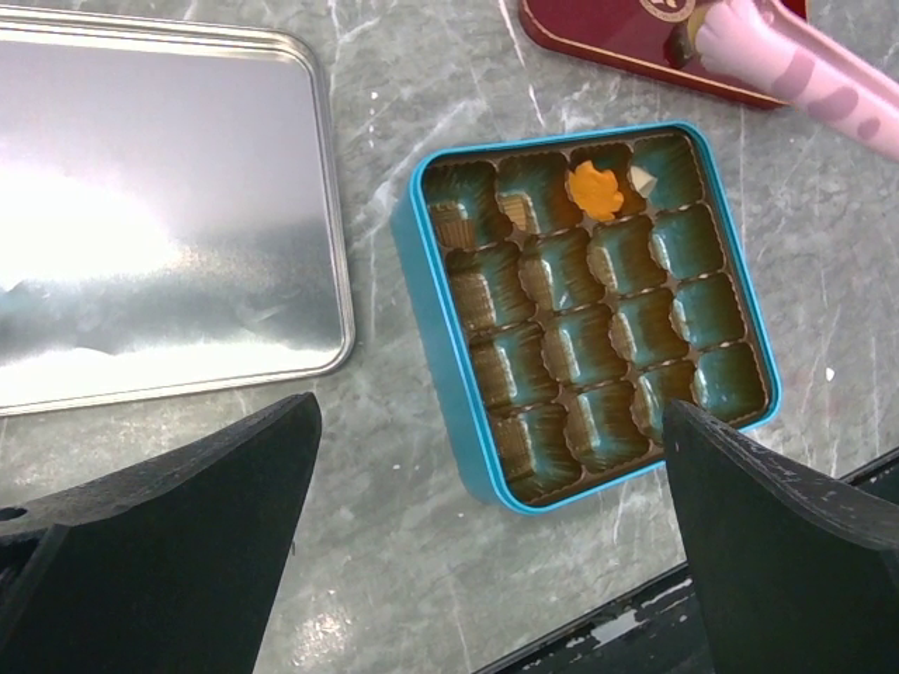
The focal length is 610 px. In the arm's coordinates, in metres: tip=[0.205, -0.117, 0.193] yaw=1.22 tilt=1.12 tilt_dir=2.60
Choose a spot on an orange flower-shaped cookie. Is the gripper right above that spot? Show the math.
Orange flower-shaped cookie: at (594, 193)
Spot straight below the gripper: (366, 436)
Error right in the image ≈ 0.115 m
Error up in the image ≈ 0.141 m
Image right, in the arm's axes = (cos(yaw), sin(yaw)) = (cos(1.22), sin(1.22)) = (0.344, 0.939)
Image up, in the arm's axes = (-sin(yaw), cos(yaw)) = (-0.939, 0.344)
Move = error right × image right + error up × image up = 0.115 × (0.344, 0.939) + 0.141 × (-0.939, 0.344) = (-0.093, 0.156) m
New position = tip + move = (0.205, -0.117) + (-0.093, 0.156) = (0.112, 0.039) m
Length of the move = √((-0.093)² + 0.156²) = 0.182 m
Lined up (within 0.02 m)? 0.182 ≥ 0.02, so no
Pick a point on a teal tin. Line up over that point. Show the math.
Teal tin: at (590, 316)
Spot straight below the gripper: (366, 436)
Error right in the image ≈ 0.120 m
Error up in the image ≈ 0.071 m
Image right, in the arm's axes = (cos(yaw), sin(yaw)) = (cos(1.22), sin(1.22)) = (0.344, 0.939)
Image up, in the arm's axes = (-sin(yaw), cos(yaw)) = (-0.939, 0.344)
Move = error right × image right + error up × image up = 0.120 × (0.344, 0.939) + 0.071 × (-0.939, 0.344) = (-0.025, 0.137) m
New position = tip + move = (0.205, -0.117) + (-0.025, 0.137) = (0.180, 0.020) m
Length of the move = √((-0.025)² + 0.137²) = 0.139 m
Lined up already (within 0.02 m)? 0.139 ≥ 0.02, so no
